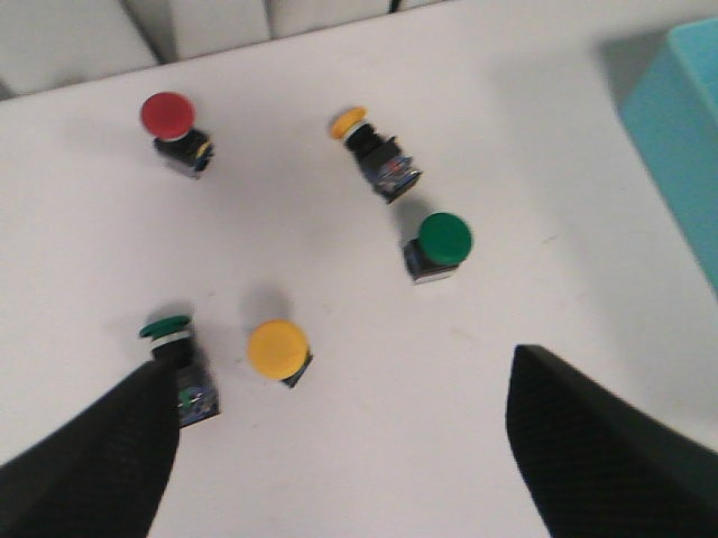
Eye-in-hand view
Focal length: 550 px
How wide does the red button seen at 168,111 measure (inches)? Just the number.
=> 1.5
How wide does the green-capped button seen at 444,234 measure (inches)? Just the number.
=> 1.5
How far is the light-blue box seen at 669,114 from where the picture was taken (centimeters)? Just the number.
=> 43.8
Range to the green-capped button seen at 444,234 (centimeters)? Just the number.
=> 38.3
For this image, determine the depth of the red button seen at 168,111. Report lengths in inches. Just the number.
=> 15.9
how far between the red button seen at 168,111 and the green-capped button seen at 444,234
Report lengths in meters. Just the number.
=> 0.219
